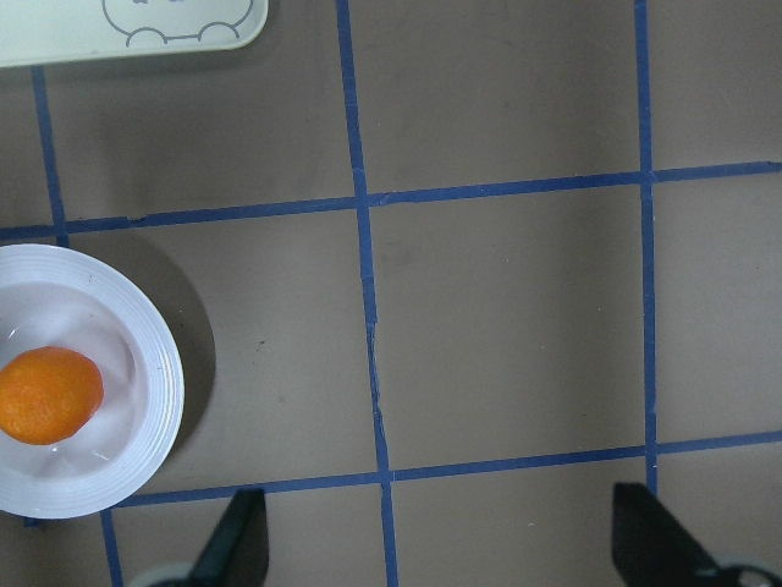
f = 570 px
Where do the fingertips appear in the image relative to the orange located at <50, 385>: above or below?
In the image, the fingertips are below the orange located at <50, 385>.
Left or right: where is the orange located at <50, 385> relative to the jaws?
Easy: left.
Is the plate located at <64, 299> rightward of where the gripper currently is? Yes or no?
no
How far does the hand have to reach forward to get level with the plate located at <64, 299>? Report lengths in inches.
It's 11.5 in.
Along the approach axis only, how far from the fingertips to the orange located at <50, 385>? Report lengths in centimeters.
About 24.6 cm, forward only.
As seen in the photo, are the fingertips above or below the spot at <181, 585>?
The fingertips appear above the spot at <181, 585> in the photo.
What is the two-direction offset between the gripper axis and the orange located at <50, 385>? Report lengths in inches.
The gripper should go 10.3 in left and 1.4 in down.
